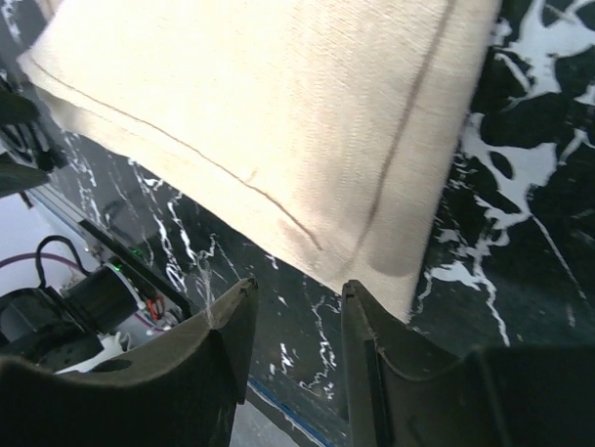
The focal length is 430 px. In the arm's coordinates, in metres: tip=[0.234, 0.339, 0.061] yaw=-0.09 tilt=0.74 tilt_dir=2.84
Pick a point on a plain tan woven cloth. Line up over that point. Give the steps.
Plain tan woven cloth: at (284, 102)
Going straight down, the gripper lands at: (358, 236)
Error right in the picture ~ -0.036 m
Error up in the picture ~ 0.046 m
Picture right, in the arm's axes = (cos(yaw), sin(yaw)) = (cos(-0.09), sin(-0.09)) = (0.996, -0.090)
Picture up, in the arm's axes = (-sin(yaw), cos(yaw)) = (0.090, 0.996)
Move = error right * picture right + error up * picture up = -0.036 * (0.996, -0.090) + 0.046 * (0.090, 0.996) = (-0.032, 0.049) m
Goal = tip + move = (0.234, 0.339) + (-0.032, 0.049) = (0.202, 0.388) m
Length of the move = sqrt((-0.032)**2 + 0.049**2) = 0.059 m
Lined up to begin with (within 0.02 m)? 0.059 >= 0.02, so no
